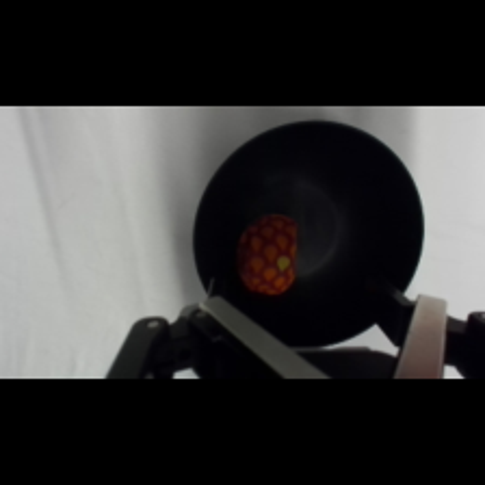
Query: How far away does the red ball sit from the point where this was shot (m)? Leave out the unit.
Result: 0.237
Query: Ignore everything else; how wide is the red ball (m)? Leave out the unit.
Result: 0.052
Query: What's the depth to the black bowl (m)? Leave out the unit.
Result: 0.252
